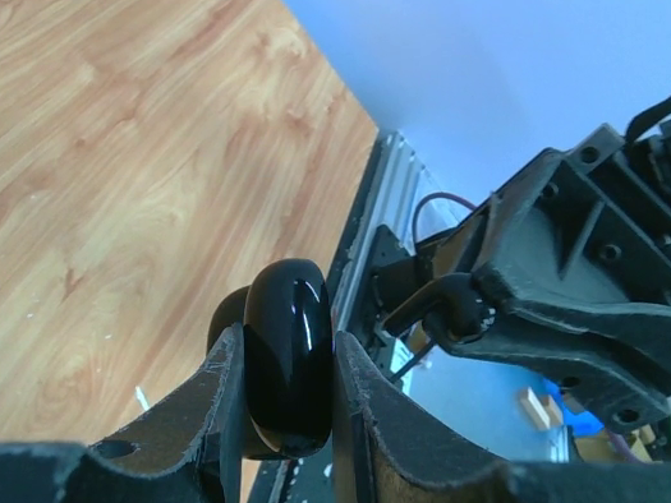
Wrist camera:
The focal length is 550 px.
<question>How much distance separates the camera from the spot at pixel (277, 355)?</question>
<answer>Roughly 0.132 metres from the viewpoint.</answer>
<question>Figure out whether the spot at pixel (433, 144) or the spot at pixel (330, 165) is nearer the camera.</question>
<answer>The spot at pixel (330, 165) is closer.</answer>
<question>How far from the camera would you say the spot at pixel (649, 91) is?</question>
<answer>Its depth is about 0.743 metres.</answer>
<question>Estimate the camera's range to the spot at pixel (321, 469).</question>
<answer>The depth is 0.486 metres.</answer>
